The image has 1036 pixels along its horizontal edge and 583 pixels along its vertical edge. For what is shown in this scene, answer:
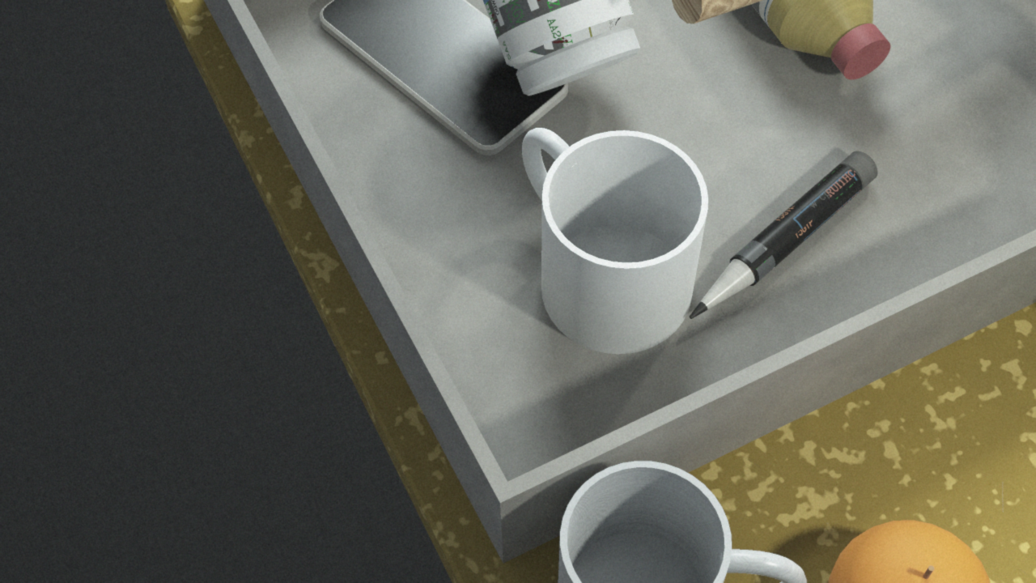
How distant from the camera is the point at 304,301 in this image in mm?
1838

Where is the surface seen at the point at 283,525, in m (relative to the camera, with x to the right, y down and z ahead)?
(-0.265, 0.264, 1.690)

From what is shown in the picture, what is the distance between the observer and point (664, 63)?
34.01 inches

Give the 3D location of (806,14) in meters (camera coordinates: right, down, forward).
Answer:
(0.159, -0.152, 0.822)

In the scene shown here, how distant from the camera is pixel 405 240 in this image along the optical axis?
80.4cm

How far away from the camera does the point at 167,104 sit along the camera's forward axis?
6.541ft

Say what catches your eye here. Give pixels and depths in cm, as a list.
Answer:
- phone (443,65): 85.4 cm
- jar (562,38): 77.8 cm

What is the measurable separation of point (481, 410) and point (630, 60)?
0.24m

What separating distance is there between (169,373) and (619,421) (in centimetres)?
114.1

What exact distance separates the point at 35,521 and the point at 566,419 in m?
1.12

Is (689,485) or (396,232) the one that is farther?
(396,232)

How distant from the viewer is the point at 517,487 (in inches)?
25.74

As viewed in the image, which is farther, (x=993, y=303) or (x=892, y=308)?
(x=993, y=303)

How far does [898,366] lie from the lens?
76.1 cm

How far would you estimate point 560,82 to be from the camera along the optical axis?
0.82 m

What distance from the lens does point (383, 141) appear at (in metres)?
0.84

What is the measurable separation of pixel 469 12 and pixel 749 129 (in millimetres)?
177

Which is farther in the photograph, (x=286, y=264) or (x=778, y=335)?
(x=286, y=264)
